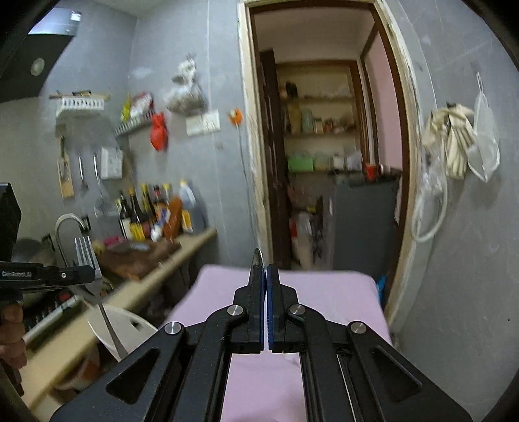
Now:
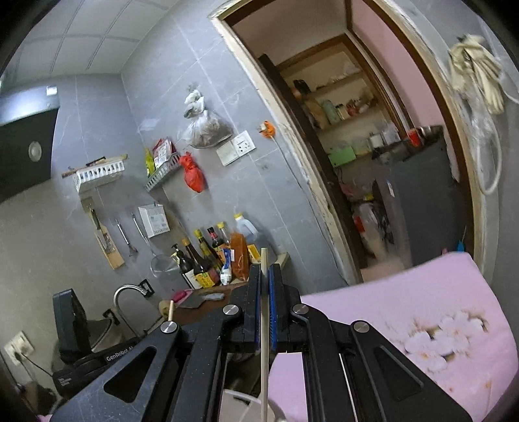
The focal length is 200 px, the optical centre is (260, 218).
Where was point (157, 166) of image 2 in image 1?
[132, 116]
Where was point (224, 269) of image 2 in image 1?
[156, 227]
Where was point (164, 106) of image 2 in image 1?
[160, 63]
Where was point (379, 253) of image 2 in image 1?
[305, 261]
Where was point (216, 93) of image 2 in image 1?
[208, 70]
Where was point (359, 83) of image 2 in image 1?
[346, 107]
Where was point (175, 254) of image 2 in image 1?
[119, 200]
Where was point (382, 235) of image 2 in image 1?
[313, 247]
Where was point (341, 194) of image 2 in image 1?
[286, 197]
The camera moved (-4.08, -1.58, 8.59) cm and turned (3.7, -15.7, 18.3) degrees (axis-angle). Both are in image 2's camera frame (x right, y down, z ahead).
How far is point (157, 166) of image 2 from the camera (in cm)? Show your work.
In image 1: (132, 116)
Lens distortion: too large to triangulate
Depth by eye: about 86.6 cm
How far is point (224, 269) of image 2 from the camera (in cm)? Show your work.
In image 1: (156, 227)
Lens distortion: too large to triangulate
Depth by eye: about 84.9 cm
